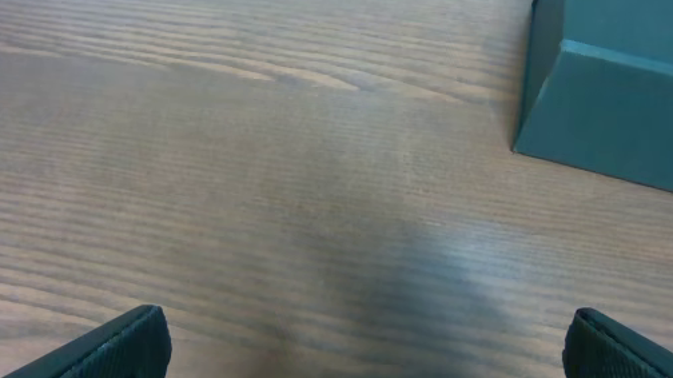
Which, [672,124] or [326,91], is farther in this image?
[326,91]

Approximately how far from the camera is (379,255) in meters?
0.23

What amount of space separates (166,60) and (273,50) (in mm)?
78

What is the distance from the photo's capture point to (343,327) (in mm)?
207

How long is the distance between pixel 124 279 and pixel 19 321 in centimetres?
4.7

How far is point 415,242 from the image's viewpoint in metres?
0.23

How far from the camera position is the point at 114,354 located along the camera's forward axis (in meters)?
0.08

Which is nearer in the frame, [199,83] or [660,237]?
[660,237]

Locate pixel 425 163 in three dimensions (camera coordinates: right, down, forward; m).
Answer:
(0.055, -0.016, 0.265)

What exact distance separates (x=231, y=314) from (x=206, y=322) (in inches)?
0.47

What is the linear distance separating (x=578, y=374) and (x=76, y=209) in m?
0.25

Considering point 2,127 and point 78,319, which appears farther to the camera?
point 2,127

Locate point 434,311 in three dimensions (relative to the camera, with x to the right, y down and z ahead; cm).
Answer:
(4.8, 6.0, 21.1)

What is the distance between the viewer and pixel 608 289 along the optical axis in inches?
8.52

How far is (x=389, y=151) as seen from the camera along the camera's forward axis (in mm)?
271

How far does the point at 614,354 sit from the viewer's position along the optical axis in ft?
0.25

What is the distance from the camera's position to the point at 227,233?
0.24m

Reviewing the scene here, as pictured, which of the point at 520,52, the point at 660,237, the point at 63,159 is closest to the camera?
the point at 660,237

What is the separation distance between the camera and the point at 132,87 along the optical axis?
30.5cm

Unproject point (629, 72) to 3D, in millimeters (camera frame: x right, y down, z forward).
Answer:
(145, -57, 202)

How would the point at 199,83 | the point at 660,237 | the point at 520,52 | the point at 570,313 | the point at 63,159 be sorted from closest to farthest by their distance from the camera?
1. the point at 570,313
2. the point at 660,237
3. the point at 63,159
4. the point at 199,83
5. the point at 520,52

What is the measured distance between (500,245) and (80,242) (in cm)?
22.3

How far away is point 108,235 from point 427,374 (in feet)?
0.58
